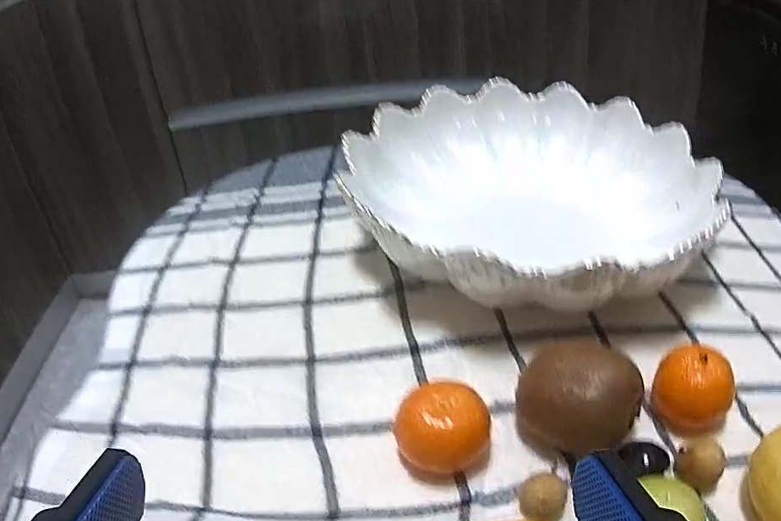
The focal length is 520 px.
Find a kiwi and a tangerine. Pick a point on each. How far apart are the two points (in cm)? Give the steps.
Kiwi: pixel (579, 396), depth ≈ 21.6 cm
Tangerine: pixel (442, 427), depth ≈ 22.7 cm
Gap in the image plane ≈ 6.2 cm
Depth gap = 22.7 - 21.6 = 1.1 cm
Straight-line distance = √(gap in the image plane² + depth gap²) = √(6.2² + 1.1²) = 6.3 cm
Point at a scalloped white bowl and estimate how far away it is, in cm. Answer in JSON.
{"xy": [513, 196], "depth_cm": 41.9}
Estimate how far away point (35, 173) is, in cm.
95.4
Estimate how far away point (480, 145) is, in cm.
45.1
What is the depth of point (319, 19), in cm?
76.9
